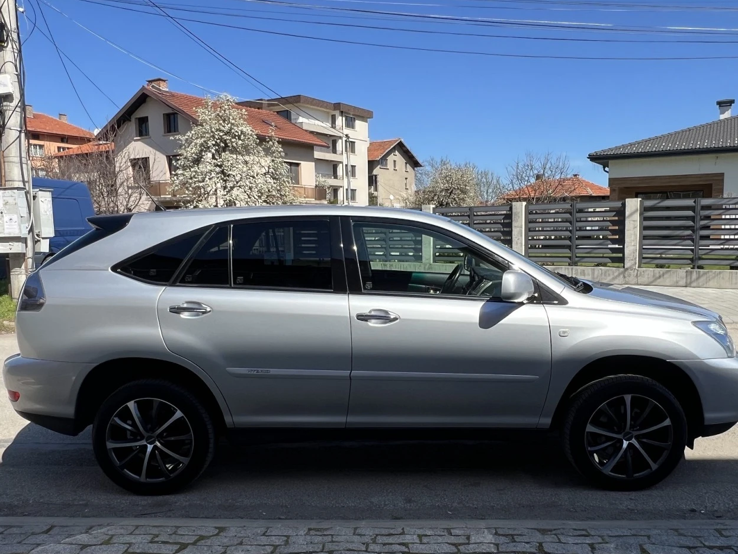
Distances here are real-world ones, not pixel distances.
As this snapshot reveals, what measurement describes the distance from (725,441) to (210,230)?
4.12 meters

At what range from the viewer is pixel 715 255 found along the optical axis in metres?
15.5

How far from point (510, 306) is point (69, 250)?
2.74 meters

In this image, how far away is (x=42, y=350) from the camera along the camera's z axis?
4039mm

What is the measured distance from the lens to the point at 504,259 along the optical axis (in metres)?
4.04

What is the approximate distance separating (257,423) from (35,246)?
31.9 feet

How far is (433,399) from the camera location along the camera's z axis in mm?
3907

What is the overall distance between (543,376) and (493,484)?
2.76 ft

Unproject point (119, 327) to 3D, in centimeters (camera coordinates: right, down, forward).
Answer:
(-146, 30, 397)

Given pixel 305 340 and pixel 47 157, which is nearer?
pixel 305 340

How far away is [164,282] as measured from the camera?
405cm

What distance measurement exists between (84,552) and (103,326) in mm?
1292

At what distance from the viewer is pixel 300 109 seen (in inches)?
2053

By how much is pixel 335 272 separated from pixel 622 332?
5.71 feet

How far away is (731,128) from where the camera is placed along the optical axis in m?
26.5

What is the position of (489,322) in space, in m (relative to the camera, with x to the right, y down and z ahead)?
(0.71, 0.26, 3.87)

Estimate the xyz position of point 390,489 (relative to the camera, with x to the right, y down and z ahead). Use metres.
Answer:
(0.13, 1.34, 4.15)

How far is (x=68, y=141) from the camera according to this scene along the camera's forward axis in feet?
225

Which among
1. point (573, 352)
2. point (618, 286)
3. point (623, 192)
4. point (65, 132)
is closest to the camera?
point (573, 352)

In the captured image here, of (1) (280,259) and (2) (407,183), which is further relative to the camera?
(2) (407,183)

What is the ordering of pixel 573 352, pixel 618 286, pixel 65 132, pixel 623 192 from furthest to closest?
pixel 65 132
pixel 623 192
pixel 618 286
pixel 573 352

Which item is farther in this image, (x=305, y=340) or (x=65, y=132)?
(x=65, y=132)

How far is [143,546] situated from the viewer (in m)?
3.28
